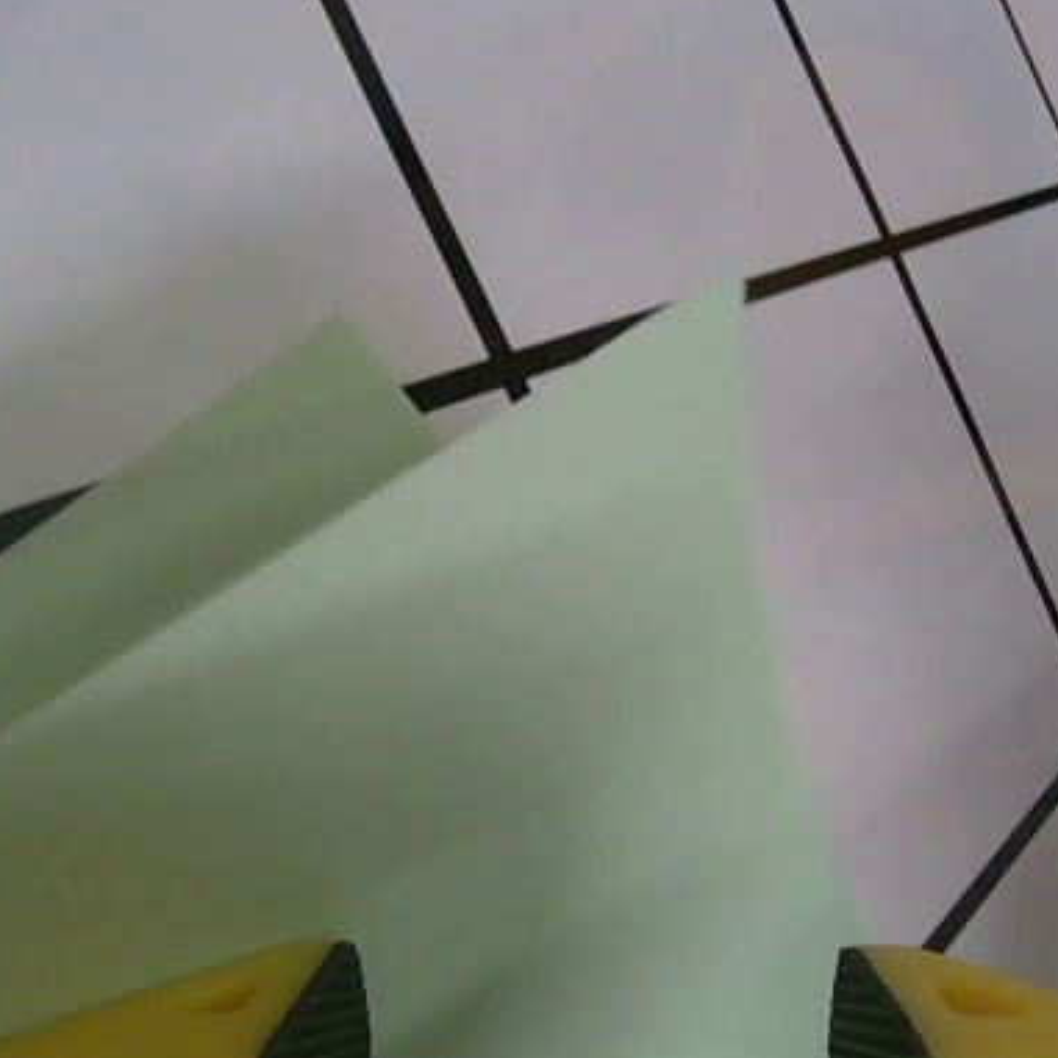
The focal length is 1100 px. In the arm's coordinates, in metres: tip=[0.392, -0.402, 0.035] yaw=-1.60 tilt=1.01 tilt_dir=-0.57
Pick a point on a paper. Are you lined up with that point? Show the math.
Paper: pixel (479, 840)
Going straight down, the gripper lands at: (456, 995)
Gap right in the image: about 0.002 m
Gap up in the image: about 0.015 m
Image right, in the arm's axes = (cos(yaw), sin(yaw)) = (cos(-1.60), sin(-1.60)) = (-0.029, -1.000)
Image up, in the arm's axes = (-sin(yaw), cos(yaw)) = (1.000, -0.029)
Move = gap right * image right + gap up * image up = 0.002 * (-0.029, -1.000) + 0.015 * (1.000, -0.029) = (0.015, -0.002) m
Target = tip + move = (0.392, -0.402) + (0.015, -0.002) = (0.407, -0.404) m
Length of the move = sqrt(0.015^2 + (-0.002)^2) = 0.015 m
Lined up (within 0.02 m)? 0.015 < 0.02, so yes
